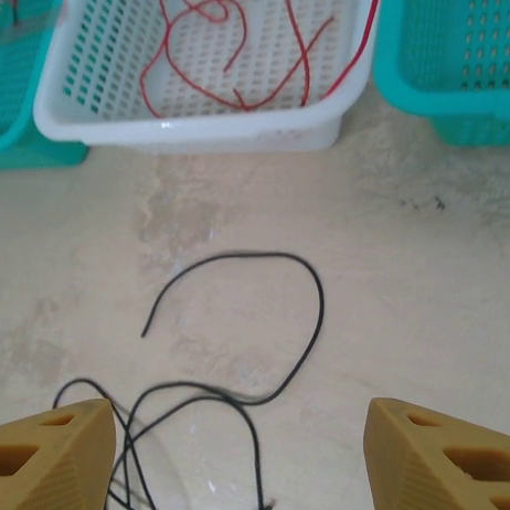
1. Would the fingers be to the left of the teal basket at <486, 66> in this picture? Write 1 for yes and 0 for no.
1
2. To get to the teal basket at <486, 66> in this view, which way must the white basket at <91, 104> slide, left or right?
right
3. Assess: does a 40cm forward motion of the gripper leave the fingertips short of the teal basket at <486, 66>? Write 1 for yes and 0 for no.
0
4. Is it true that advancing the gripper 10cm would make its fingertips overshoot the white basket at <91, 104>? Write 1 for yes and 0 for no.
0
